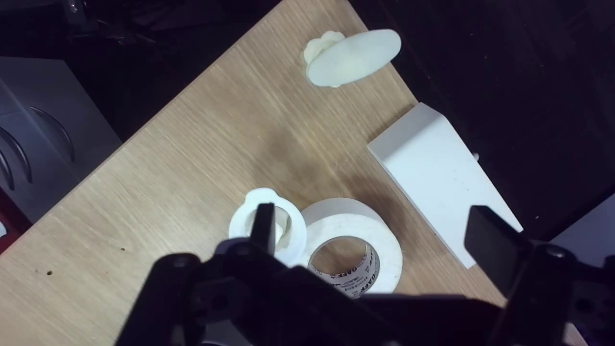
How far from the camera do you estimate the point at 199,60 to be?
3.408 feet

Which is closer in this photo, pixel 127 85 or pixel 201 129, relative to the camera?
pixel 201 129

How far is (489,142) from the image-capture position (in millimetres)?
1274

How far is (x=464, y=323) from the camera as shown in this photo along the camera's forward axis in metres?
0.087

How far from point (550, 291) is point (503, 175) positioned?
139.9 centimetres

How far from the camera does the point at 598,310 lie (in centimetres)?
11.3

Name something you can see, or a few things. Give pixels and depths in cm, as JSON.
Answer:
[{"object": "box", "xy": [432, 173], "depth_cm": 35.8}, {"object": "tape", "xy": [390, 259], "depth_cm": 39.5}]

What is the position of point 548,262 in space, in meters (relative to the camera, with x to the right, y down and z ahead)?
(0.075, 0.027, 0.109)

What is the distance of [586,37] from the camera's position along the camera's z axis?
1.203m

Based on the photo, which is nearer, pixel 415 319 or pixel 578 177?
pixel 415 319

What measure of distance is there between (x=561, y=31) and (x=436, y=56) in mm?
438

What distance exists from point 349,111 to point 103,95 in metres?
0.916

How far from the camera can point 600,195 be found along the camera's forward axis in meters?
1.383

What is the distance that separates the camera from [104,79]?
3.334 feet

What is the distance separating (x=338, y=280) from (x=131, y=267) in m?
0.251

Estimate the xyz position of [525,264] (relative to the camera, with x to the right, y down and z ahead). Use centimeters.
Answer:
(6.4, 2.6, 10.4)

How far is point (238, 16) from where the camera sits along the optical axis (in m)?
1.011

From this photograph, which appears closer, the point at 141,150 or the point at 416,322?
the point at 416,322
